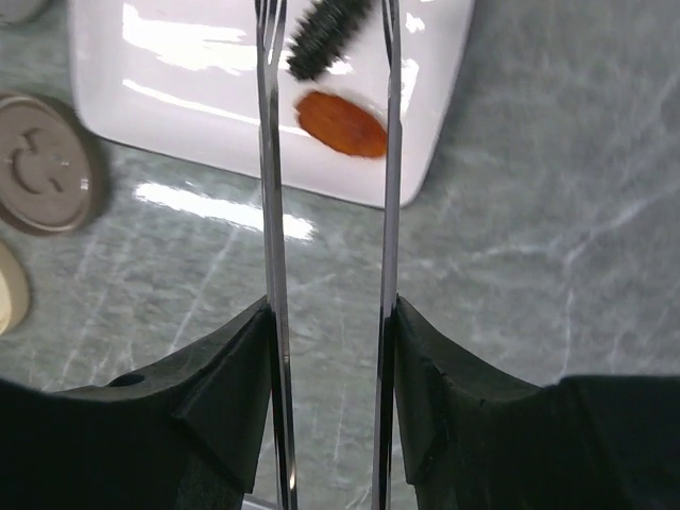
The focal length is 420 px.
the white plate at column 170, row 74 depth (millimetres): 290
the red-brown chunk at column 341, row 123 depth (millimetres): 266
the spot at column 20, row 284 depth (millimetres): 382
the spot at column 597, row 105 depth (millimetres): 259
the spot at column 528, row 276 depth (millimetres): 301
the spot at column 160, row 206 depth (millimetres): 337
